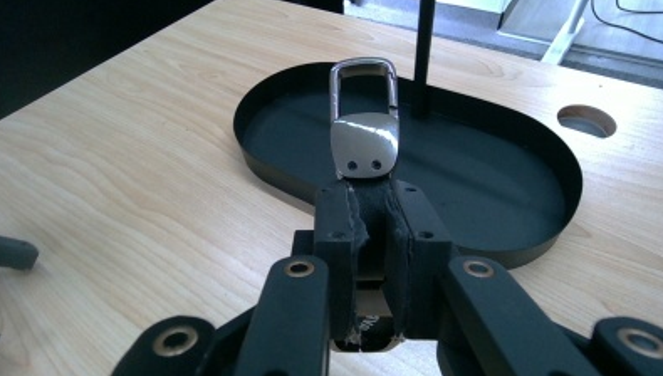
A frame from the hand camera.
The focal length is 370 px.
depth to the thin black upright rod @ [422, 52]	302 mm
depth to pixel [430, 136]	341 mm
depth to pixel [571, 266]	250 mm
depth to pixel [620, 91]	366 mm
depth to pixel [302, 296]	63 mm
depth to pixel [84, 309]	259 mm
farther item, pixel [9, 78] vs pixel [620, 237]	pixel [9, 78]
